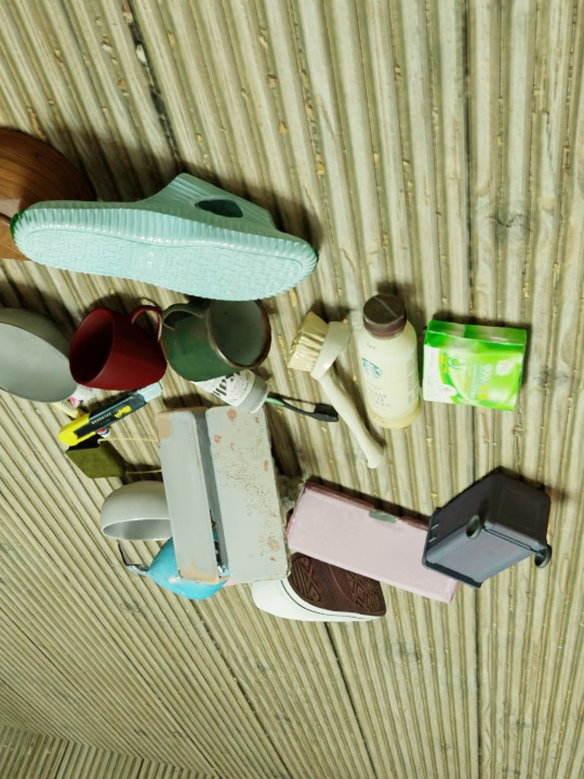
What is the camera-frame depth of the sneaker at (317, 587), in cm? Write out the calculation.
Edge pixels: (250, 585), (386, 612)
Real size parallel to the image plane ≈ 19.0 cm
Apparent size = √((386 − 250)² + (612 − 585)²) = 139 px
Focal length ≈ 990 px
Depth = focal length × real size ÷ apparent size = 990 × 19.0 ÷ 139 = 135.3 cm
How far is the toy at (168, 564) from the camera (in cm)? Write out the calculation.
Edge pixels: (120, 547), (215, 594)
Real size parallel to the image plane ≈ 14.7 cm
Apparent size = √((215 − 120)² + (594 − 547)²) = 106 px
Depth = focal length × real size ÷ apparent size = 990 × 14.7 ÷ 106 = 137.3 cm
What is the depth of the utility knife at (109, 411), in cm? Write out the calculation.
Edge pixels: (59, 440), (161, 385)
Real size parallel to the image plane ≈ 14.5 cm
Apparent size = √((161 − 59)² + (440 − 385)²) = 116 px
Depth = focal length × real size ÷ apparent size = 990 × 14.5 ÷ 116 = 123.8 cm
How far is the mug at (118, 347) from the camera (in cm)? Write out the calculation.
Edge pixels: (68, 361), (166, 362)
Real size parallel to the image plane ≈ 10.6 cm
Apparent size = √((166 − 68)² + (362 − 361)²) = 98 px
Depth = focal length × real size ÷ apparent size = 990 × 10.6 ÷ 98 = 107.1 cm
